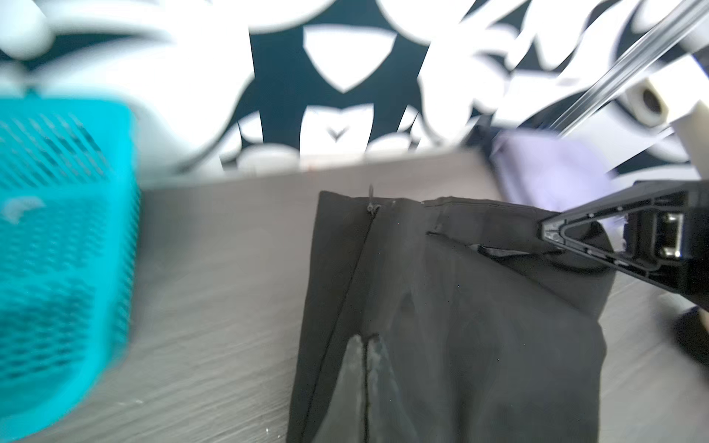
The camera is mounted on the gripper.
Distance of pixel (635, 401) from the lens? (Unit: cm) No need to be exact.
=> 36
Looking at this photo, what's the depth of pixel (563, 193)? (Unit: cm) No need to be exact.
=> 43
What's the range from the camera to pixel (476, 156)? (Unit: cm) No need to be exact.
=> 52
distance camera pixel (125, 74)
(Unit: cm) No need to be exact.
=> 25
